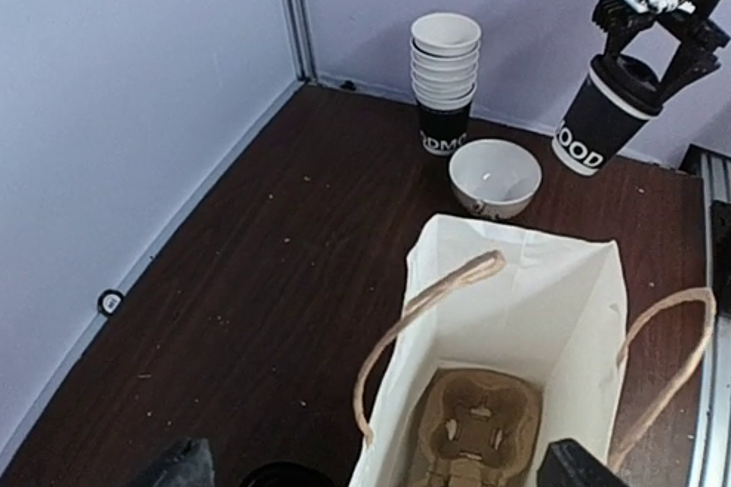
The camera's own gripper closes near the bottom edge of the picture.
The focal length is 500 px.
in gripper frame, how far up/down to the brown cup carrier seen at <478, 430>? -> 11.8 in down
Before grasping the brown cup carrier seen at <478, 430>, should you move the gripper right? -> yep
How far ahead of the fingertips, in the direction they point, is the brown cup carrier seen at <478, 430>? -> 10.5 in
